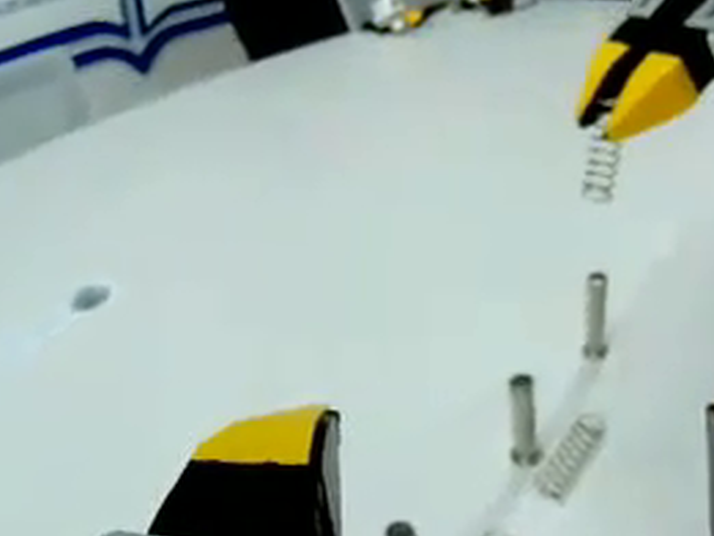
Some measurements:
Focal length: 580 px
distance camera to the spot at pixel (x=45, y=209):
670 millimeters
distance camera to the spot at pixel (x=381, y=501):
283 millimeters
depth separation the spot at pixel (x=274, y=335) to the spot at pixel (x=534, y=127):
255 millimeters
farther object (the spot at pixel (x=545, y=463) | the spot at pixel (x=439, y=159)):
the spot at pixel (x=439, y=159)
viewer distance to the spot at pixel (x=616, y=474):
261 millimeters
